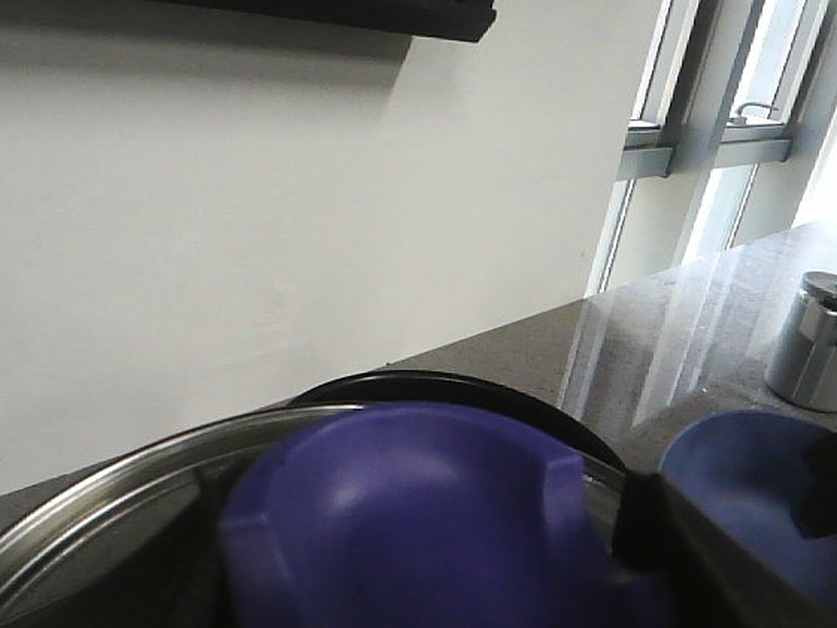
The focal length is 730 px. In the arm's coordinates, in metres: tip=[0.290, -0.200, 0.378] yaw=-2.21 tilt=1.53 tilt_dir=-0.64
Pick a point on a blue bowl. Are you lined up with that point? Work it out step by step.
Blue bowl: at (737, 464)
Where the gripper would land if lowered vertically: (445, 517)
Gap right in the picture ≈ 0.218 m
Gap up in the picture ≈ 0.309 m
Picture right, in the arm's axes = (cos(yaw), sin(yaw)) = (cos(-2.21), sin(-2.21)) = (-0.597, -0.803)
Picture up, in the arm's axes = (-sin(yaw), cos(yaw)) = (0.803, -0.597)
Move = gap right × picture right + gap up × picture up = 0.218 × (-0.597, -0.803) + 0.309 × (0.803, -0.597) = (0.118, -0.360) m
Target = tip + move = (0.290, -0.200) + (0.118, -0.360) = (0.408, -0.560) m
Length of the move = √(0.118² + (-0.360)²) = 0.379 m
Lined up (within 0.02 m)? 0.379 ≥ 0.02, so no
